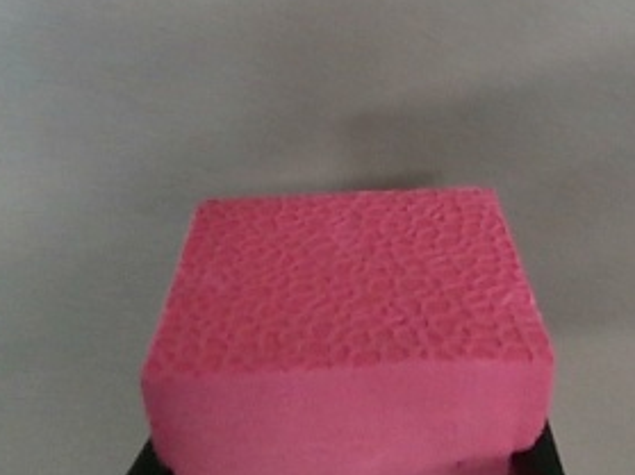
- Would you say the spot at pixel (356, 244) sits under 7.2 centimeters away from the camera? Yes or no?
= no
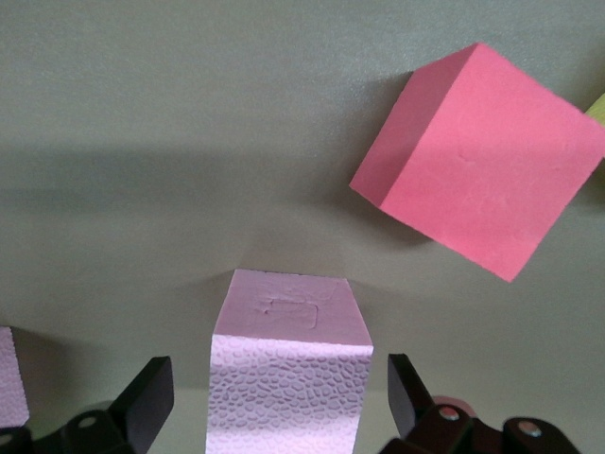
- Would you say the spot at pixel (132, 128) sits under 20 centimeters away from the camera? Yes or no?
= yes
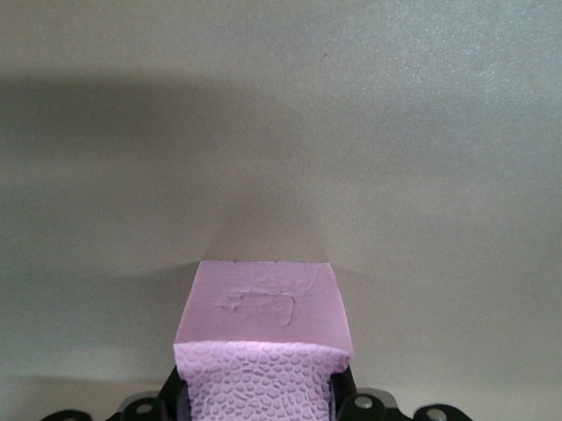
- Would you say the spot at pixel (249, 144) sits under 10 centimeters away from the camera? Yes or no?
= no
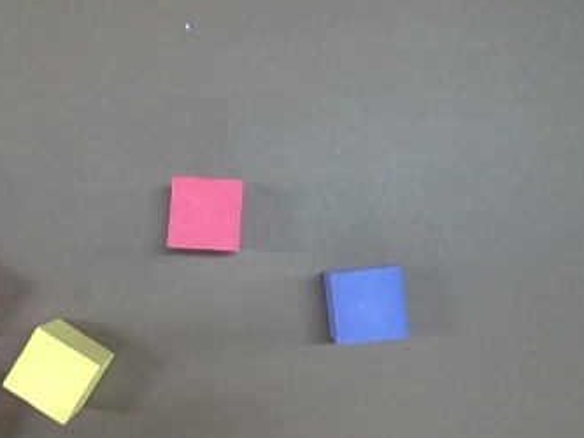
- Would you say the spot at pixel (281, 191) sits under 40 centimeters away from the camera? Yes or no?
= no
